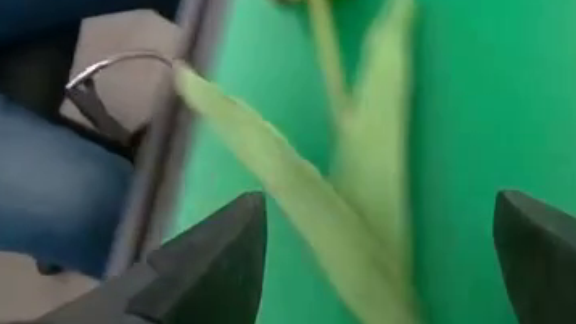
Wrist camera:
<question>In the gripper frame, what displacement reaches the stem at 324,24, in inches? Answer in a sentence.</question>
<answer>Measured from the fingertips in the gripper's frame, the stem at 324,24 lies 0.6 in left, 1.0 in up and 2.8 in forward.</answer>
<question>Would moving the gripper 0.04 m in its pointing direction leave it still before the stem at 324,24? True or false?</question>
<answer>True.</answer>
